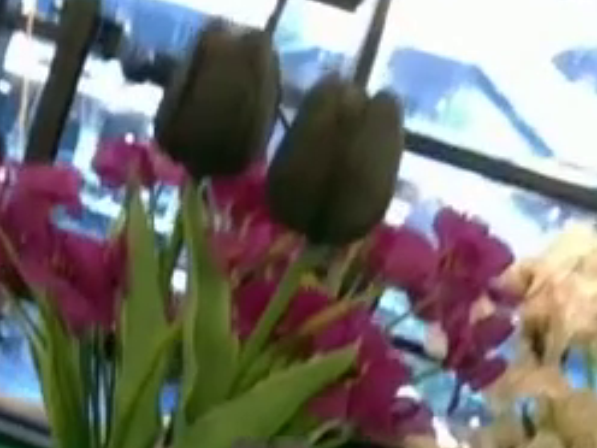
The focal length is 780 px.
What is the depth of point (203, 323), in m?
0.260
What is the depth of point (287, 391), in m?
0.252
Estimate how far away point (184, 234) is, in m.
0.259
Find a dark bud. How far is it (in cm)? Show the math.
Pixel: (333, 169)
Edge pixels: (309, 239), (364, 92)
Size in pixels = √((364 − 309)² + (239 − 92)²) = 157 px
Real size ≈ 4.4 cm
Distance = focal length × real size / size in pixels = 780 × 4.4 / 157 = 21.9 cm
